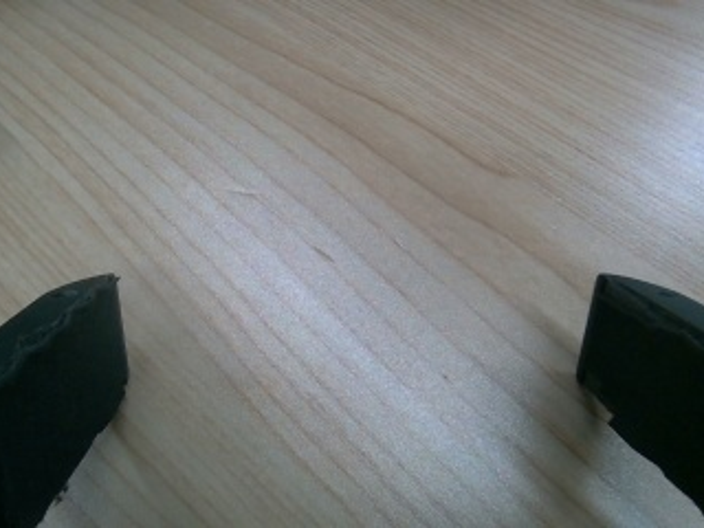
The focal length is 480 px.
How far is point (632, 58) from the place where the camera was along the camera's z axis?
0.482ft

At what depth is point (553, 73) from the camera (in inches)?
5.59

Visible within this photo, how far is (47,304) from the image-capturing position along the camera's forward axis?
67 mm

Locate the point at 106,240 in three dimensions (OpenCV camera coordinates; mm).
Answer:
(-58, -5, 108)

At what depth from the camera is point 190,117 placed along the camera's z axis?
0.127 m

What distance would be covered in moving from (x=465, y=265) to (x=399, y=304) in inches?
0.73

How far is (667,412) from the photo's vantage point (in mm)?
74

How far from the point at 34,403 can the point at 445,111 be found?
117mm

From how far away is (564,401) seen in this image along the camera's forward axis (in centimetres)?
9.9

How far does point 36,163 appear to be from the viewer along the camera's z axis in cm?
11.7

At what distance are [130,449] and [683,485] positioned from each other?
91 mm

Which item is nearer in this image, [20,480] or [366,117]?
[20,480]

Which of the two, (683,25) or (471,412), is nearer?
(471,412)

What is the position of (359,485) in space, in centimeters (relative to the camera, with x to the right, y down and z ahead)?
(0.1, 4.1, 8.8)

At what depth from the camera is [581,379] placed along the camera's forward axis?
0.099m

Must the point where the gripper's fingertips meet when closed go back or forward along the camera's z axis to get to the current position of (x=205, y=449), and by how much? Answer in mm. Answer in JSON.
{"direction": "back", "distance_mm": 24}

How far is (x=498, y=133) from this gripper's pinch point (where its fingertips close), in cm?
6.1

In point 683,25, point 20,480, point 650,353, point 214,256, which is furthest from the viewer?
point 683,25

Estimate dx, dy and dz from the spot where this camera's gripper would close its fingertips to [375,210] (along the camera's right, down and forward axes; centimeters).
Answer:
(0.6, -2.2, 0.4)

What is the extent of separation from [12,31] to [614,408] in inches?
7.36

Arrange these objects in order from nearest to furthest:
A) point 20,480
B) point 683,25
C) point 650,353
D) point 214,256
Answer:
1. point 20,480
2. point 650,353
3. point 214,256
4. point 683,25

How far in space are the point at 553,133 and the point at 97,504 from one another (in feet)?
0.446

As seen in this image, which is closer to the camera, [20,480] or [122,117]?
[20,480]

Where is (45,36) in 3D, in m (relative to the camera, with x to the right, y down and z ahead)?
(-0.095, -0.070, 0.139)

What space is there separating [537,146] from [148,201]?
101mm

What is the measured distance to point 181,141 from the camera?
12.3 centimetres

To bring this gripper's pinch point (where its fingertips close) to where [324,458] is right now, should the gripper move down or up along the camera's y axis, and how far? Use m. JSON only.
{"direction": "down", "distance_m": 0.028}
